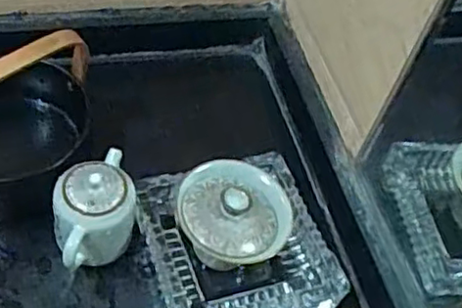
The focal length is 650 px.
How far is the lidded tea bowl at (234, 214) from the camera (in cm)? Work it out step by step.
Opposite edges: (175, 214), (293, 214)
Actual size ~ 10.5 cm
Apparent size = 293 - 175 = 118 px
Distance from the camera = focal length * actual size / apparent size = 650 * 10.5 / 118 = 57.8 cm
